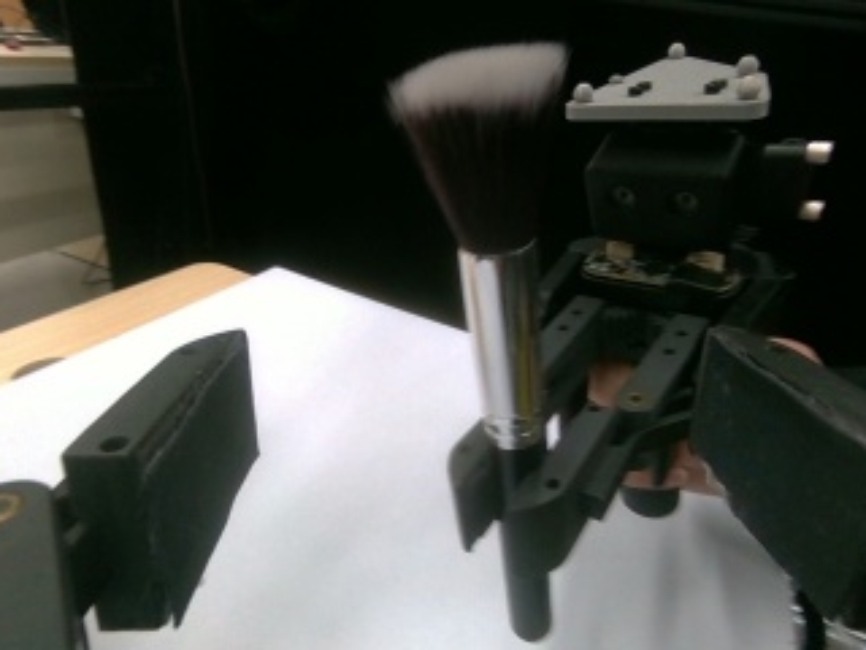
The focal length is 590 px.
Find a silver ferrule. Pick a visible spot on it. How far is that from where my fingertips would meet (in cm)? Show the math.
Where the fingertips would meet: pixel (464, 363), depth ≈ 11.4 cm
Silver ferrule: pixel (499, 277), depth ≈ 10.5 cm
Ahead = object depth − fingertip depth = 10.5 − 11.4 = -0.9 cm
Right of the fingertips ≈ 0.6 cm
Down from the fingertips ≈ -1.6 cm
Straight-line distance = √(ahead² + right² + down²) = √((-0.9)² + 0.6² + (-1.6)²) = 1.9 cm
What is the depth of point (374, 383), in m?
0.459
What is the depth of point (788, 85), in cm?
95.8
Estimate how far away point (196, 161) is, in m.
1.372
